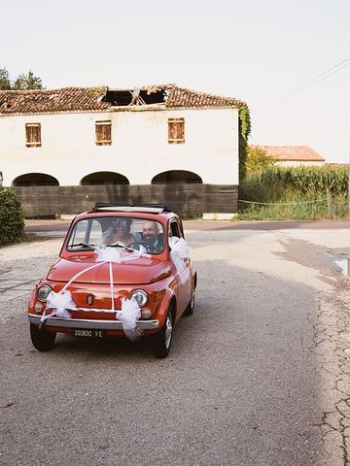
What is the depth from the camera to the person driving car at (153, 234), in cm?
651.2
